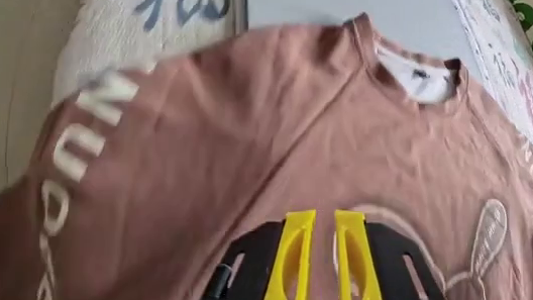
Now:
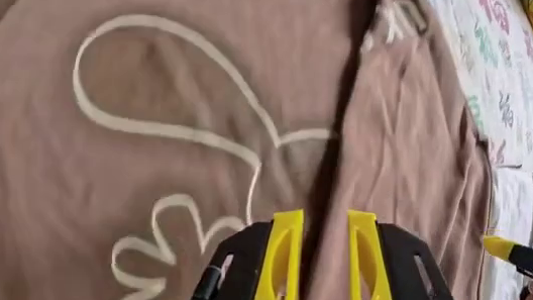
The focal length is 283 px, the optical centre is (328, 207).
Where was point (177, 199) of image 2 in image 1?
out of view
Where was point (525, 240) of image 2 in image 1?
out of view
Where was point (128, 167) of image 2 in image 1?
out of view
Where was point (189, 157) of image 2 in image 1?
out of view
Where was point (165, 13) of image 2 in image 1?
[381, 201]
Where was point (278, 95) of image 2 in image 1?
[443, 254]
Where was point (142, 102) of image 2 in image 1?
hidden
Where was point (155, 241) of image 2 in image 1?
out of view
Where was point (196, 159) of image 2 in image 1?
out of view
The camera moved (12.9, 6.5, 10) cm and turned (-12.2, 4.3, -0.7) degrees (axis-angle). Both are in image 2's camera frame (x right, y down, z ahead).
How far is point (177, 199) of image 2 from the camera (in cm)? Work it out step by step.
In image 1: out of view, so can't triangulate
Depth ≈ 15.0 cm
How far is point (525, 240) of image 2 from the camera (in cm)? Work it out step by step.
In image 1: out of view, so can't triangulate
Depth ≈ 45.0 cm
